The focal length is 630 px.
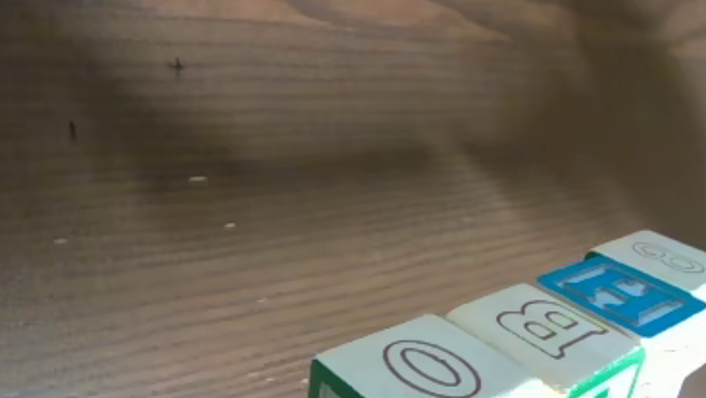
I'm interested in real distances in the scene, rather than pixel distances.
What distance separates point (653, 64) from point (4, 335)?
0.356 metres

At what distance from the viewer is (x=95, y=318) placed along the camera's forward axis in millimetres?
174

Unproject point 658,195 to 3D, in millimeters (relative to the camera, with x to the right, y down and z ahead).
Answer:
(176, -2, 355)

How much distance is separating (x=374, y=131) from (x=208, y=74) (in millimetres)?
67

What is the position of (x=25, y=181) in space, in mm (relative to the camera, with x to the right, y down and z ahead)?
(-88, -4, 170)

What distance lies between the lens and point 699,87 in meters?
0.398

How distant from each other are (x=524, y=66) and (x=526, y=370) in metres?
0.218

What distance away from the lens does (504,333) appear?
119 millimetres

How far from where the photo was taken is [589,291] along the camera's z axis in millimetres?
136

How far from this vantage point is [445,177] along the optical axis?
259 millimetres

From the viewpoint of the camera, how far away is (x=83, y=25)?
184 millimetres

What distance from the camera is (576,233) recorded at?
1.005 ft

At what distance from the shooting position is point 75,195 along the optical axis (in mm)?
177

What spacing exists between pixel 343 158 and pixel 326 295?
0.165 ft

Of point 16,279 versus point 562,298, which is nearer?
point 562,298

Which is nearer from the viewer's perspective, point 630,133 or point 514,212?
point 514,212

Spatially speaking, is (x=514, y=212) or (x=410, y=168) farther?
(x=514, y=212)

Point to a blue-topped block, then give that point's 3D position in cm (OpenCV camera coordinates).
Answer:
(622, 297), at (6.0, 2.2, 13.5)
